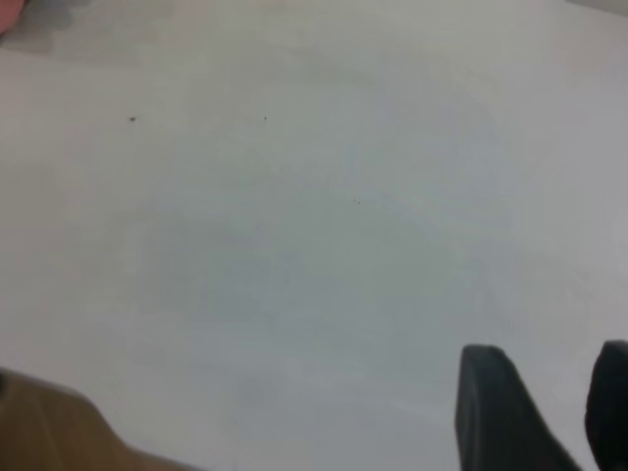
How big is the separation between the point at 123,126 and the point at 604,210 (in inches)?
17.32

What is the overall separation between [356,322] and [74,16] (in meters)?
0.433

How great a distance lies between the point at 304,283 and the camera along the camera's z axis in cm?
47.7

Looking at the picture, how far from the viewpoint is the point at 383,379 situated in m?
0.440

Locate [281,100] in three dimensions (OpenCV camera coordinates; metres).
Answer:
(-0.027, -0.136, 0.578)

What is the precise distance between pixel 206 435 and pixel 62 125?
12.23 inches

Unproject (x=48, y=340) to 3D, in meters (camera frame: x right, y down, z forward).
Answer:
(-0.189, 0.072, 0.438)

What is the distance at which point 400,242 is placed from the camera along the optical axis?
19.80 inches

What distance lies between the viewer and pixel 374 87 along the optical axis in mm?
596

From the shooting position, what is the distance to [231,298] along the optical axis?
0.465m

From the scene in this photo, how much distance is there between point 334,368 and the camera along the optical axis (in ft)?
1.448

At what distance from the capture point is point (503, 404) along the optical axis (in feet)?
0.325

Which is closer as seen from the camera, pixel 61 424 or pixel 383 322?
pixel 61 424

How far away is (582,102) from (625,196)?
11.7 centimetres

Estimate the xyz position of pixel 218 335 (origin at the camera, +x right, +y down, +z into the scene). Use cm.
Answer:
(-6.8, 7.1, 44.9)

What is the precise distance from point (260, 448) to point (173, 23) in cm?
43.9

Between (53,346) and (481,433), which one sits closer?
(481,433)

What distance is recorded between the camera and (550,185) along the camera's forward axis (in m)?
0.548

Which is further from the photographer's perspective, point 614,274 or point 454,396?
point 614,274

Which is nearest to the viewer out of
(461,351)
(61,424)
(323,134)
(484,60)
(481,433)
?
(481,433)

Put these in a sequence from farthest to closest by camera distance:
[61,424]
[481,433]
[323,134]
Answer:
1. [323,134]
2. [61,424]
3. [481,433]

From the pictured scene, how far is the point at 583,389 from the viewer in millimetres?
448

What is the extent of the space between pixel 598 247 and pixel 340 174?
0.230 meters
